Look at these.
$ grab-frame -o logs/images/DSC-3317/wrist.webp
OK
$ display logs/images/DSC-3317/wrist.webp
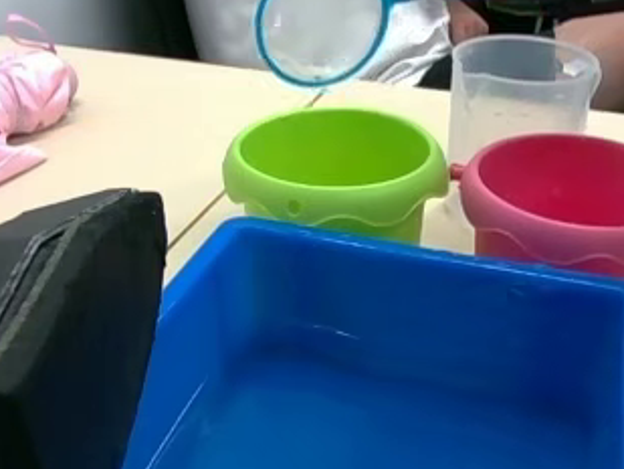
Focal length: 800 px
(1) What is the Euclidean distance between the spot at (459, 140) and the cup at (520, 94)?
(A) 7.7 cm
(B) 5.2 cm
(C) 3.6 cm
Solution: A
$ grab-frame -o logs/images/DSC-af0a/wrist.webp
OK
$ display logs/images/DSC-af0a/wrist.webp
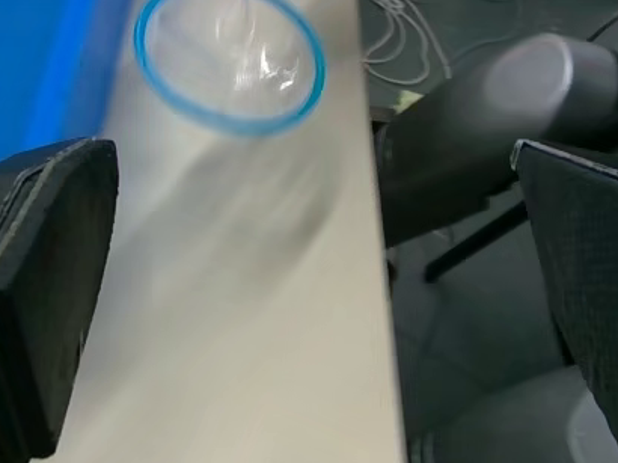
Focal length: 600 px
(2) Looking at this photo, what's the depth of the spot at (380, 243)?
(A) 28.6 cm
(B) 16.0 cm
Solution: A
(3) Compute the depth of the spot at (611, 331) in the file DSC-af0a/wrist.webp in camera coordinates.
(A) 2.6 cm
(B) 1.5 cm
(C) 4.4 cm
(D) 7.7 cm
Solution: D
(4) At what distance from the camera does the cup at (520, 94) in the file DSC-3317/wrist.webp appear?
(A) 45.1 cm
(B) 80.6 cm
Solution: A
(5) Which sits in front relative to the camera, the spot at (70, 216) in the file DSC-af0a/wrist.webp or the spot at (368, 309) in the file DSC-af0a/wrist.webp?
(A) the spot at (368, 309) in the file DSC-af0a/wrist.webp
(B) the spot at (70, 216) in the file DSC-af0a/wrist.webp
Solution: B
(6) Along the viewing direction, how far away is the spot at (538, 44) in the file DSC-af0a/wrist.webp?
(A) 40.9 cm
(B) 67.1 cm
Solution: A
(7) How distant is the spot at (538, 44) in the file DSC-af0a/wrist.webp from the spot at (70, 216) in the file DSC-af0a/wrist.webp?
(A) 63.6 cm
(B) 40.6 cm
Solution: B
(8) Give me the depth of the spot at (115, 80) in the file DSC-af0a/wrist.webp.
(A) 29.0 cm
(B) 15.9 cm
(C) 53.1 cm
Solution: A
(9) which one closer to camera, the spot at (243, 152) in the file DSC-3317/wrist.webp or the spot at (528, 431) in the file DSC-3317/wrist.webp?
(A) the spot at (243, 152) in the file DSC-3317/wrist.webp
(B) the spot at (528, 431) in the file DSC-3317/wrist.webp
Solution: B
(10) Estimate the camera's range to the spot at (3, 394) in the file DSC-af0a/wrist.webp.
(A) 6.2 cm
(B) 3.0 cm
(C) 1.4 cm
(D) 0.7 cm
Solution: A
